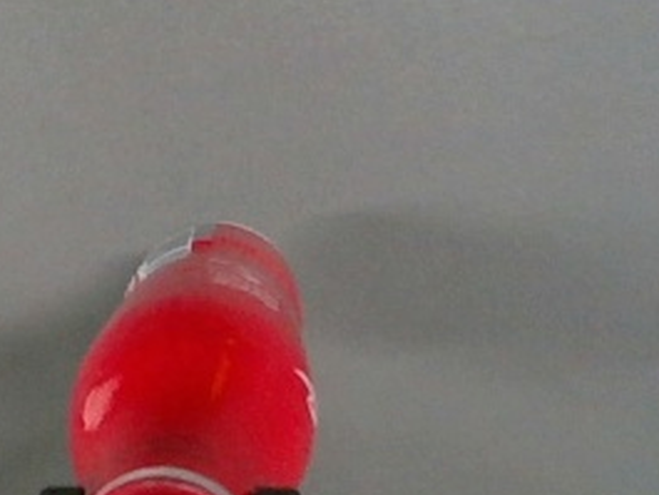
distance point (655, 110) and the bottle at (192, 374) 267mm
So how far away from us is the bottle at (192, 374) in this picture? 161mm
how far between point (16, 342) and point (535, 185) 211mm
